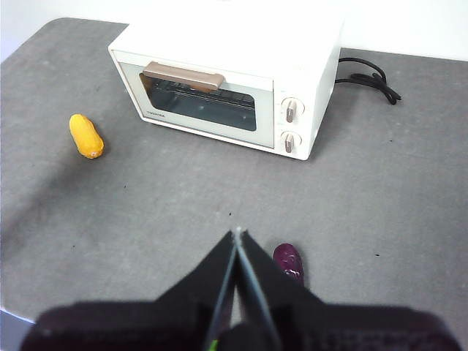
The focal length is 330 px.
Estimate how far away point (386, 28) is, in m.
0.770
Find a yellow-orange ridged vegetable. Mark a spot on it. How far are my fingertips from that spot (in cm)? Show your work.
Where the fingertips would meet: at (239, 238), depth ≈ 13.4 cm
Yellow-orange ridged vegetable: at (90, 144), depth ≈ 65.9 cm
Forward = object depth − fingertip depth = 65.9 − 13.4 = 52.5 cm
Right of the fingertips ≈ -29.8 cm
Down from the fingertips ≈ -8.6 cm
Total distance = √(forward² + right² + down²) = √(52.5² + (-29.8)² + (-8.6)²) = 61.0 cm
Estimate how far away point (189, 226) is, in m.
0.577
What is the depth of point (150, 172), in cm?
65.2
